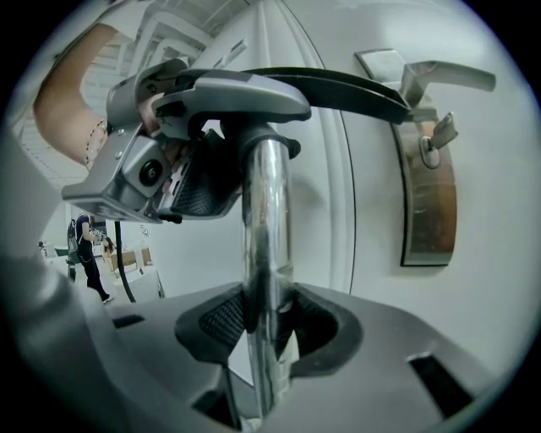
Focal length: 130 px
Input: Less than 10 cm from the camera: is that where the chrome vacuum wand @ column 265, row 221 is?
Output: Yep.
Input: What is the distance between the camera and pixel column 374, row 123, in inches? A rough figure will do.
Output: 4
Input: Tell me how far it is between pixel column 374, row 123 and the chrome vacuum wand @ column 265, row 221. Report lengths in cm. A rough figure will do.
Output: 18
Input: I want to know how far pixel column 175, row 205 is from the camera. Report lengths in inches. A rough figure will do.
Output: 3
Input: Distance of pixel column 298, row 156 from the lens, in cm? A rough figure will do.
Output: 16
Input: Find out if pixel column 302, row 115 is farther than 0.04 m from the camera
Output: Yep.
